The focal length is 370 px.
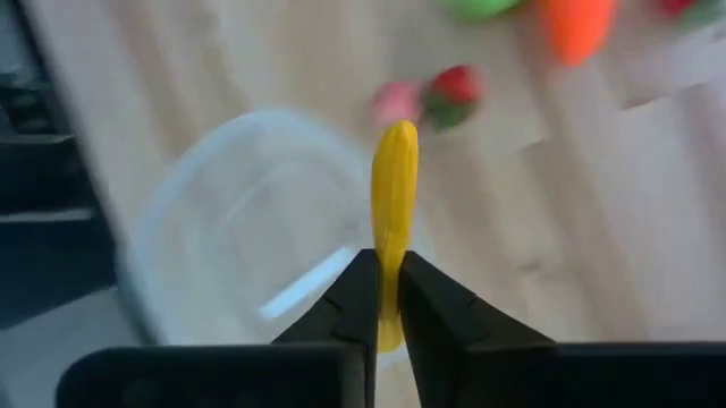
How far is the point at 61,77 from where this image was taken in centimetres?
28.9

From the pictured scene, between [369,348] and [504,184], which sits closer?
[369,348]

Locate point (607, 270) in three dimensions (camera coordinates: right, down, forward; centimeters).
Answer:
(16.5, 4.4, 24.6)

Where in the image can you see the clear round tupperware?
(245, 215)

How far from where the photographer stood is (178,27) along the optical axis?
10.54 inches

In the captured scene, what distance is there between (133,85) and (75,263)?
160 millimetres

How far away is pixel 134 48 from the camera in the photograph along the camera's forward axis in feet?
0.91

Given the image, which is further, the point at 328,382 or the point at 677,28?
the point at 677,28

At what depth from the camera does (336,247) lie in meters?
0.26

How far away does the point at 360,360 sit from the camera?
38mm

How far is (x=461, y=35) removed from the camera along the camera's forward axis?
0.24 meters

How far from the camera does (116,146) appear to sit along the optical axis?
29.2 cm

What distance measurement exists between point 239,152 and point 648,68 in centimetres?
27.5

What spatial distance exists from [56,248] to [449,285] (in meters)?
0.35

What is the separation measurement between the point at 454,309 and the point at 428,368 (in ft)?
0.06

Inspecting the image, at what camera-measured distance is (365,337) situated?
60 mm

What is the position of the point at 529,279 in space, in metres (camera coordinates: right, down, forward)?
(0.116, 0.052, 0.256)

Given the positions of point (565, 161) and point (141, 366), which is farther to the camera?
point (565, 161)
